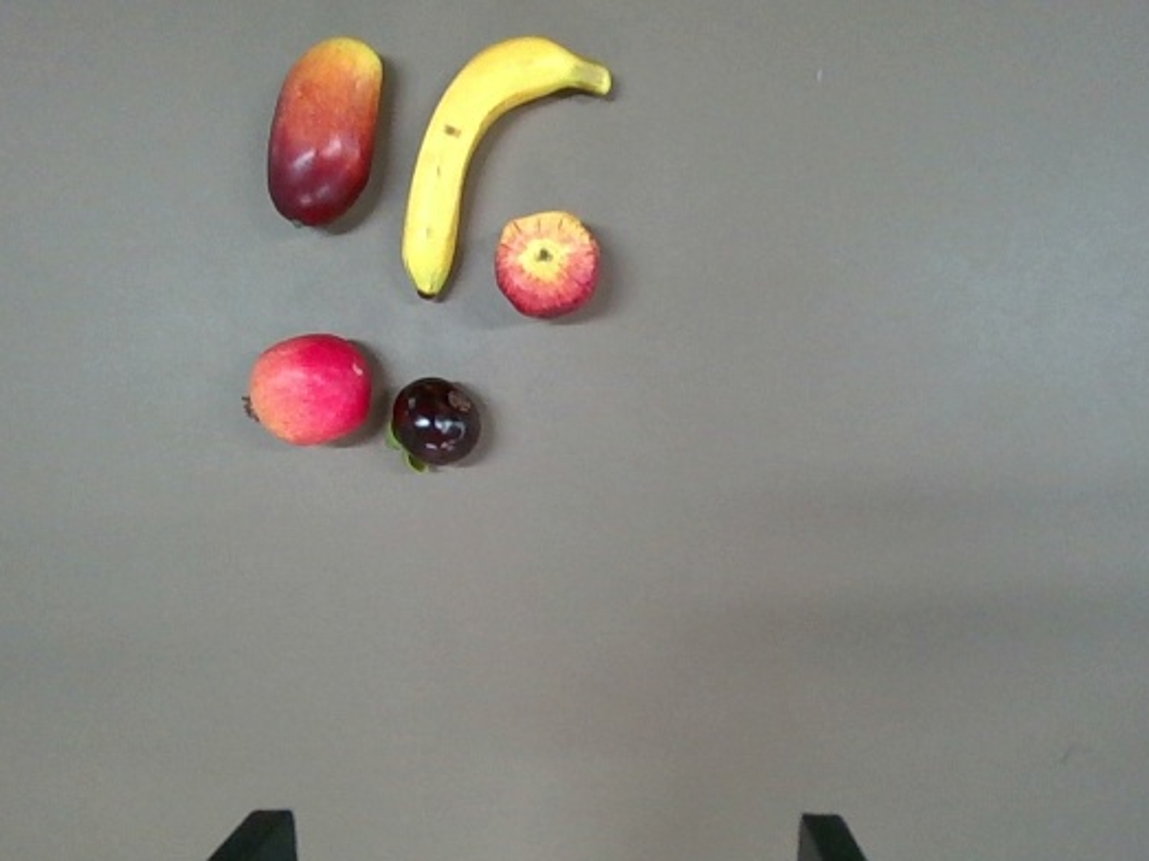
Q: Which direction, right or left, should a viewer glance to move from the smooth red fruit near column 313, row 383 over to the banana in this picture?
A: right
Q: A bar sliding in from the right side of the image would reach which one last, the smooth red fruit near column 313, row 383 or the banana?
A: the smooth red fruit
